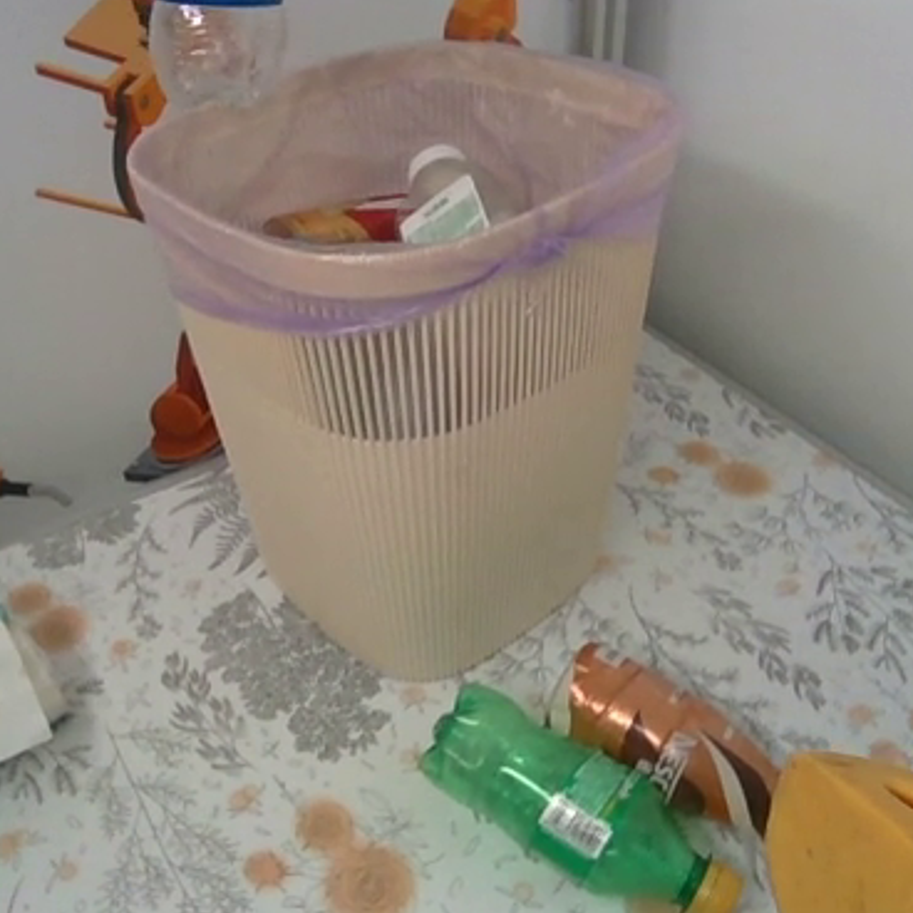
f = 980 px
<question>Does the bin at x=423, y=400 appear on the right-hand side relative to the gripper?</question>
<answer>Yes</answer>
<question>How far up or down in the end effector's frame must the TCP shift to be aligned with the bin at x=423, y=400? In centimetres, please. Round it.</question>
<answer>11 centimetres down</answer>
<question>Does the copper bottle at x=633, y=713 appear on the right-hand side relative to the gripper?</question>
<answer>Yes</answer>
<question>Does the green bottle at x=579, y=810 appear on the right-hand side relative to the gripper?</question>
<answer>Yes</answer>
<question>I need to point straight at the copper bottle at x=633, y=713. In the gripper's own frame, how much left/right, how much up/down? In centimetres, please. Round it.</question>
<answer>14 centimetres to the right; 27 centimetres down</answer>
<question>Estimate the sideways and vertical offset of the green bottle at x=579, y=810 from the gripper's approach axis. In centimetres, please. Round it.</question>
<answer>10 centimetres to the right; 28 centimetres down</answer>
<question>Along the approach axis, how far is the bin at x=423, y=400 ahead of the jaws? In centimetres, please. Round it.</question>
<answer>Approximately 35 centimetres</answer>
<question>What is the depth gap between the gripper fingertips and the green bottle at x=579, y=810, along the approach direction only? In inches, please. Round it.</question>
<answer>Approximately 11 inches</answer>
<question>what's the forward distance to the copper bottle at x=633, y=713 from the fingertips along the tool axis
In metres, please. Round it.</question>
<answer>Approximately 0.32 metres</answer>
